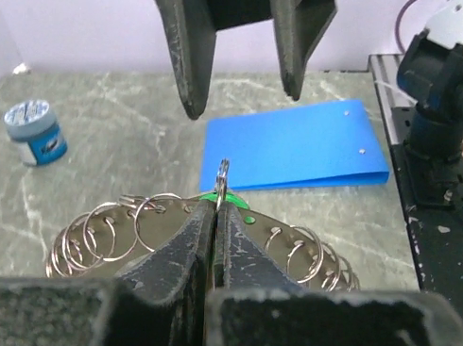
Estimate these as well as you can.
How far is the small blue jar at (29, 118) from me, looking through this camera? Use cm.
roughly 53 cm
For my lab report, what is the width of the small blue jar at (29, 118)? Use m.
roughly 0.06 m
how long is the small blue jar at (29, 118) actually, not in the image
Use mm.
roughly 89 mm
